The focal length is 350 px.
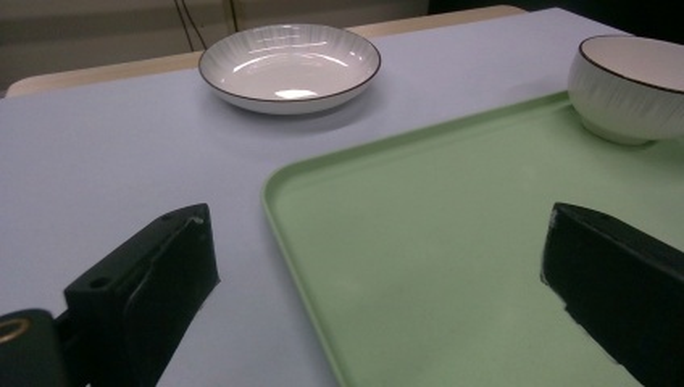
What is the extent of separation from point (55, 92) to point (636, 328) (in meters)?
0.464

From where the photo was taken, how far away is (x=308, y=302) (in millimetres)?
181

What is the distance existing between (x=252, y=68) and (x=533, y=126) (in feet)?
0.959

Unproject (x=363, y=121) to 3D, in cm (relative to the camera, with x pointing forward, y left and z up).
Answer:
(32.9, -2.0, 6.8)

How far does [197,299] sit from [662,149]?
39.6cm

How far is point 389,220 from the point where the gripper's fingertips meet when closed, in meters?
0.127

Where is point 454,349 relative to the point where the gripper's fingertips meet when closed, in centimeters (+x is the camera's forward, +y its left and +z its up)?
(6.5, -4.8, -7.2)

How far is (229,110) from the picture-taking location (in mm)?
336

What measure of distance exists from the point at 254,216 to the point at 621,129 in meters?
0.301

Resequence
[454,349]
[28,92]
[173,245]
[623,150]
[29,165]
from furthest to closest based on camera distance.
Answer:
[28,92], [623,150], [29,165], [454,349], [173,245]

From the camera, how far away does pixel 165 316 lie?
0.068 m

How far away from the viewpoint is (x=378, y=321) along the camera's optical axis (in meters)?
0.187

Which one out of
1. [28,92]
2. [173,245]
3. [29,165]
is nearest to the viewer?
[173,245]

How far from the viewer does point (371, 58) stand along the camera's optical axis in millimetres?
364

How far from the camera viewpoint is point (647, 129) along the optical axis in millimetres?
274

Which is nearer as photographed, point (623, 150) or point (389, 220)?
point (389, 220)

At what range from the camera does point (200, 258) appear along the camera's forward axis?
3.23 inches

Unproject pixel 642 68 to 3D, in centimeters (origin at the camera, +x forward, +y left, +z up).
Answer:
(32.6, -28.2, 11.8)

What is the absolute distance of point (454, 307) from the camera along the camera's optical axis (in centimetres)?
19.5

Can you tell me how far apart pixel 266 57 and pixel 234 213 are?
0.760 feet

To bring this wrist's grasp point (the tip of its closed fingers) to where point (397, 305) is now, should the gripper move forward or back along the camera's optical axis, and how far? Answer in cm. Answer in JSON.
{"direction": "forward", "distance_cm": 8.1}

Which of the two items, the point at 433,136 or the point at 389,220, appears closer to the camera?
the point at 389,220

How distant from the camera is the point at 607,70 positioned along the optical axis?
268 millimetres

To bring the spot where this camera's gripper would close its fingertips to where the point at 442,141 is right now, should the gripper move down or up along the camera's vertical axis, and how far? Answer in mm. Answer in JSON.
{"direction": "up", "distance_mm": 53}

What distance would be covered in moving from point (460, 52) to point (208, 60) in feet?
0.997

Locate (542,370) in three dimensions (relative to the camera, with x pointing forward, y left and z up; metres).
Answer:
(0.173, -0.100, -0.088)

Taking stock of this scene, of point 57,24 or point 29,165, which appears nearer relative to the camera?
point 29,165
